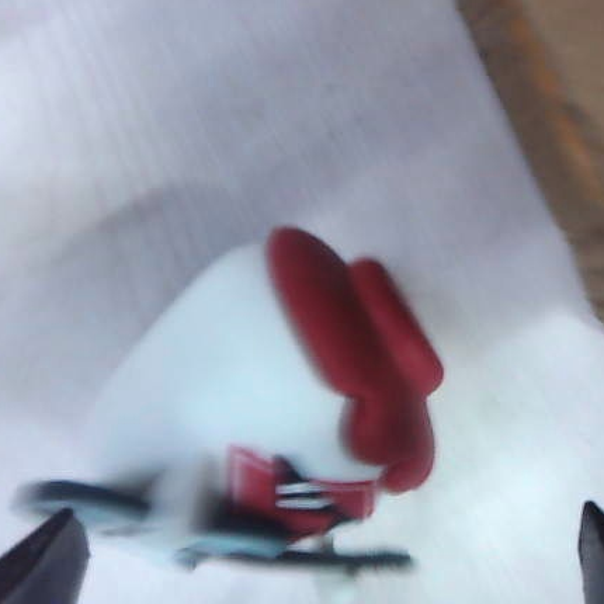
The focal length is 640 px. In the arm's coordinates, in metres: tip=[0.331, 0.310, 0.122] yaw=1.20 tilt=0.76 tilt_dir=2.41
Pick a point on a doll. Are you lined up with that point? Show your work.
Doll: pixel (268, 408)
Where the gripper would land, going straight down: (308, 484)
Offset right in the picture: about -0.009 m
Offset up in the picture: about 0.014 m
Picture right, in the arm's axes = (cos(yaw), sin(yaw)) = (cos(1.20), sin(1.20)) = (0.362, 0.932)
Picture up, in the arm's axes = (-sin(yaw), cos(yaw)) = (-0.932, 0.362)
Move = offset right * picture right + offset up * picture up = -0.009 * (0.362, 0.932) + 0.014 * (-0.932, 0.362) = (-0.016, -0.003) m
Goal = tip + move = (0.331, 0.310) + (-0.016, -0.003) = (0.315, 0.307) m
Distance to move = sqrt((-0.016)^2 + (-0.003)^2) = 0.016 m
Lined up (within 0.02 m)? 0.016 < 0.02, so yes
